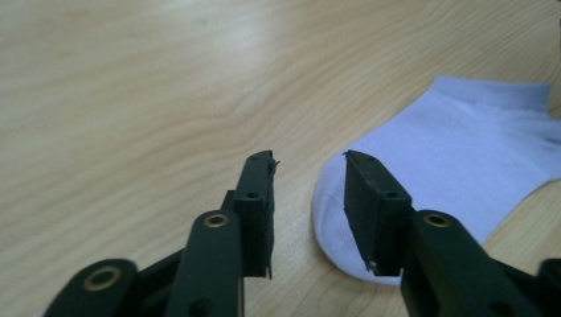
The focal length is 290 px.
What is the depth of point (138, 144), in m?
0.17
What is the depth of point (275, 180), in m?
0.16
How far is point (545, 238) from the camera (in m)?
0.15
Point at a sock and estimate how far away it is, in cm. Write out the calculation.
Position in the image: (469, 147)
Opposite edges: (397, 116), (487, 235)
Size in the image = √((487 - 397)² + (235 - 116)²) = 149 px
True size ≈ 8.3 cm
Depth = focal length × true size / size in the image = 290 × 8.3 / 149 = 16.2 cm
